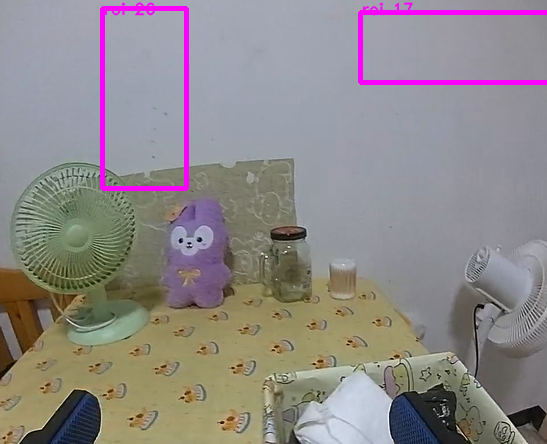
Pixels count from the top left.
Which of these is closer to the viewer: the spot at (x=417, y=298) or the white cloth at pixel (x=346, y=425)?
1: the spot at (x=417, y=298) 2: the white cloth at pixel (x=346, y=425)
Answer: 2
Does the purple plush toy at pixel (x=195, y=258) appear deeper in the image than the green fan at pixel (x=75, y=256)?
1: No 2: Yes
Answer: 2
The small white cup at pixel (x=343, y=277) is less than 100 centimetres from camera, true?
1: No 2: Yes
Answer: 2
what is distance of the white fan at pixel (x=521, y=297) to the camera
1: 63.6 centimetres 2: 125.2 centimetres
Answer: 1
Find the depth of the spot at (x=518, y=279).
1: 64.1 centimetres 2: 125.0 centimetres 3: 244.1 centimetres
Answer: 1
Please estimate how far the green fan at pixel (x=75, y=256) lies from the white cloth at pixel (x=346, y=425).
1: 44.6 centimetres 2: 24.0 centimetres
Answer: 1
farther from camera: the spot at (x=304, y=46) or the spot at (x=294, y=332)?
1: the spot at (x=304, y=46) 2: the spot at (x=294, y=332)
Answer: 1
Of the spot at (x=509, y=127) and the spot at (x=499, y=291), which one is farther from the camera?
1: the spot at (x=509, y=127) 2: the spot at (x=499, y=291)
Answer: 1
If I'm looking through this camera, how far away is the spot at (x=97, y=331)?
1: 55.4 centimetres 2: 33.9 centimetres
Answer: 1
